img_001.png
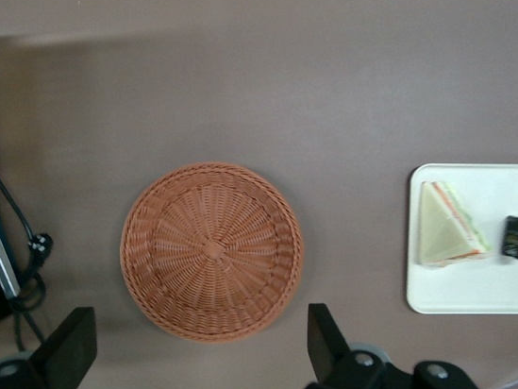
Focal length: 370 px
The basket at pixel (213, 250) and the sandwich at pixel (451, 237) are 385 millimeters apart.
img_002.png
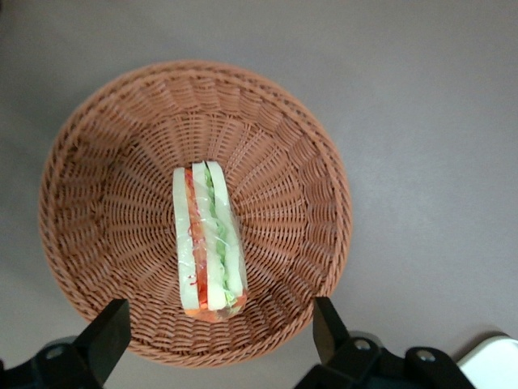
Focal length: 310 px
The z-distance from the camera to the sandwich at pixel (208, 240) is 250 millimeters.
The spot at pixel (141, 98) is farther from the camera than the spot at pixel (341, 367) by 192 millimeters.
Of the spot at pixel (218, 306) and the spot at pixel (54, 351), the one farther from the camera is the spot at pixel (218, 306).
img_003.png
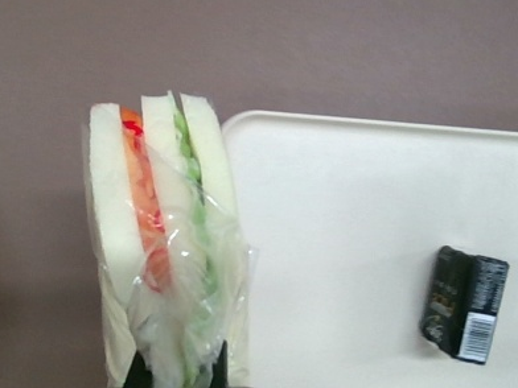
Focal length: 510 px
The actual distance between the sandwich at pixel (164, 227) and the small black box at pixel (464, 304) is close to 262 millimeters.
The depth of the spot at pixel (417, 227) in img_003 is 395 millimeters.
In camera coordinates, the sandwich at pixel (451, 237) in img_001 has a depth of 581 millimeters.
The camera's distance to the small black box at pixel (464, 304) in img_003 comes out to 351 millimeters.
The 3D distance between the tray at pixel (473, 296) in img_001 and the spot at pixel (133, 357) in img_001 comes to 619 millimeters.
